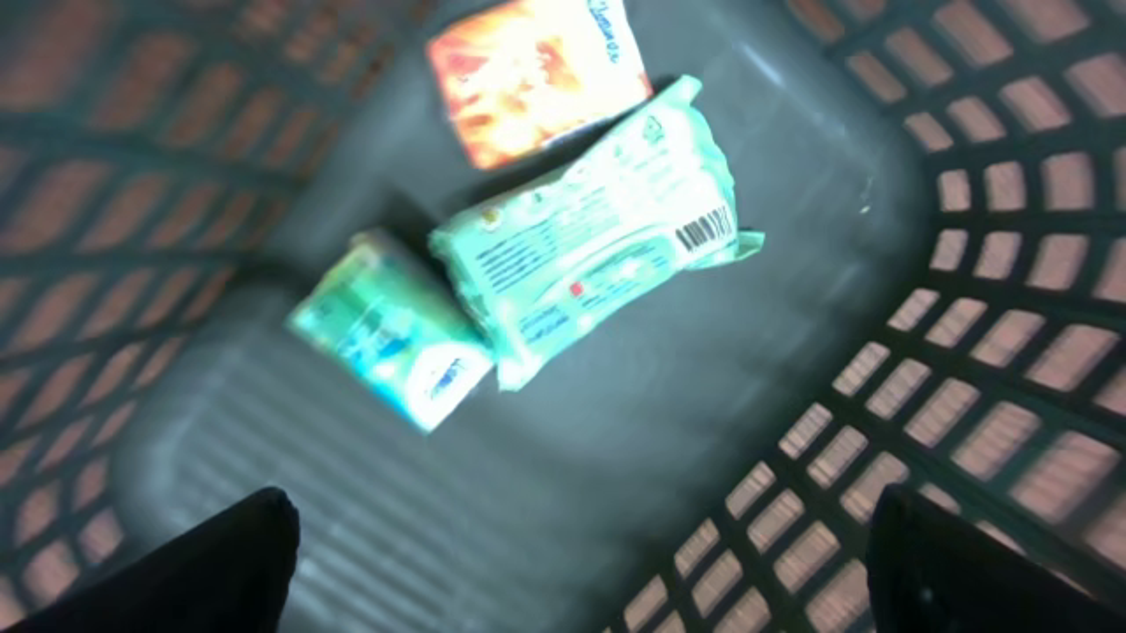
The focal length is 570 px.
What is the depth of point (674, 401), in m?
0.27
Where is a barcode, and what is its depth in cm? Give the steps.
Location: (709, 229)
Edge pixels: (681, 240), (729, 222)
Span in pixels = √((729 − 681)² + (240 − 222)²) = 51 px
True span ≈ 2.2 cm
Depth = focal length × true span / span in pixels = 570 × 2.2 / 51 = 24.6 cm
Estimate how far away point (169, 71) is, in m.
0.13
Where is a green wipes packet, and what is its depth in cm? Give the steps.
Location: (560, 248)
Edge pixels: (469, 308), (725, 161)
Span in pixels = √((725 − 469)² + (308 − 161)²) = 295 px
True span ≈ 12.4 cm
Depth = focal length × true span / span in pixels = 570 × 12.4 / 295 = 24.0 cm
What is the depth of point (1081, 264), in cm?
18.6
